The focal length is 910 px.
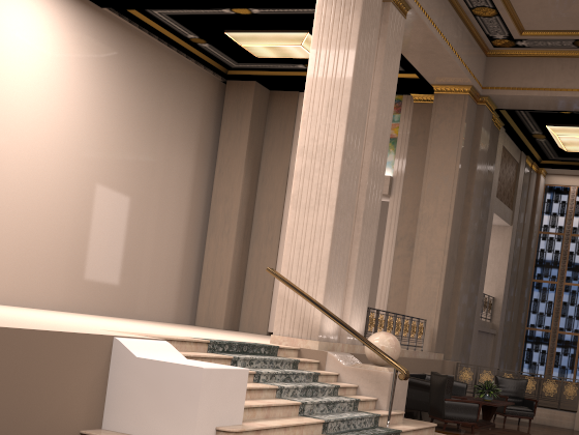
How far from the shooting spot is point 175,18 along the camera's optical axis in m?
17.3

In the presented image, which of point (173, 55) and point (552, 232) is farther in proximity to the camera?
point (552, 232)

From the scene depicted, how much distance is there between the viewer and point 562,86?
58.6ft

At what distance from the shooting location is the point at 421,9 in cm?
1481

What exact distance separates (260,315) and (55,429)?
12.8 m

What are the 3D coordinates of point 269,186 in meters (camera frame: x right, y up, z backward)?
(-0.43, 0.65, -20.45)

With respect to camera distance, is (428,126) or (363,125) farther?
(428,126)

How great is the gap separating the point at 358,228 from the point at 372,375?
8.22ft

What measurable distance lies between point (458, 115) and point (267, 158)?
4594 mm

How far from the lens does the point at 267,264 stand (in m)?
20.2

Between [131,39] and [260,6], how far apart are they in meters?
3.28

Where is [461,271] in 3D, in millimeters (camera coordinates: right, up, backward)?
(3481, -1086, -18281)

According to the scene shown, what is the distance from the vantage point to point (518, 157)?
22.8m

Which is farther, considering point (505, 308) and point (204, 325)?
point (505, 308)

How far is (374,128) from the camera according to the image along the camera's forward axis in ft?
45.0

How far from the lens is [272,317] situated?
20.0 meters

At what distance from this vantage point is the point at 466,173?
18494mm

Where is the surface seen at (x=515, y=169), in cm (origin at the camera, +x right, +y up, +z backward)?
(563, 120, -2275)

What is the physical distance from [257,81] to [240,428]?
13.2m

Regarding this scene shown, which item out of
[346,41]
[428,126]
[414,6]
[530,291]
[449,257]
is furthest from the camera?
[530,291]

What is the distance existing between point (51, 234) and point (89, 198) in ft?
3.85

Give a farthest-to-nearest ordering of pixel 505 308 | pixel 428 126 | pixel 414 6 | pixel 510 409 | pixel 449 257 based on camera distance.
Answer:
pixel 505 308 > pixel 428 126 > pixel 449 257 > pixel 510 409 > pixel 414 6

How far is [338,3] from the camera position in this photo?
43.0 feet
